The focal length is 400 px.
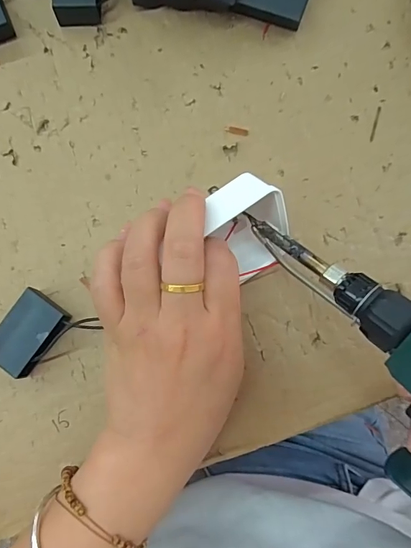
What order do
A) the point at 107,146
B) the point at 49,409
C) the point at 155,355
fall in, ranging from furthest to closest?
1. the point at 107,146
2. the point at 49,409
3. the point at 155,355

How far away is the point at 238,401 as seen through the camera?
0.243 m

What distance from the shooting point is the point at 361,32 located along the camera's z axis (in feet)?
0.941

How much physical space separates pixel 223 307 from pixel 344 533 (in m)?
0.165

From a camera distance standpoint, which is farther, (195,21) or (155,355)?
(195,21)

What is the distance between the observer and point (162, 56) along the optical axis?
0.273m

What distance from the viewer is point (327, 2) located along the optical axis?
28.7 cm

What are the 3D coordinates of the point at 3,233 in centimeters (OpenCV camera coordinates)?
(-13.2, -2.6, 24.9)

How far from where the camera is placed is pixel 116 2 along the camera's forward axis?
27.5 centimetres

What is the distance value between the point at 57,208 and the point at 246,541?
247 millimetres

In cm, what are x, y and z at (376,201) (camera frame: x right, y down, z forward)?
(10.6, -4.5, 26.9)

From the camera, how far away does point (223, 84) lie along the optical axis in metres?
0.273

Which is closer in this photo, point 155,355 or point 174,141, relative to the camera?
point 155,355

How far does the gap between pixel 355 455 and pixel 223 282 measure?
0.295 meters

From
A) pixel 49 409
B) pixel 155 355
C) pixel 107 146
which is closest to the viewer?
pixel 155 355

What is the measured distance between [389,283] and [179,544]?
223 mm

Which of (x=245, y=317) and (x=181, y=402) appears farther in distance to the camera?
(x=245, y=317)

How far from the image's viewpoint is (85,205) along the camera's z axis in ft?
0.833

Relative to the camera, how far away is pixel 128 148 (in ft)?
0.861

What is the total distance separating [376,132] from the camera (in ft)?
0.903

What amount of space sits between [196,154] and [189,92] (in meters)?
0.042

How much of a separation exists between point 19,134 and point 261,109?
16.0 cm

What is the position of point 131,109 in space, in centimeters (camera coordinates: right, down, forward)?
(-5.0, -10.8, 26.6)
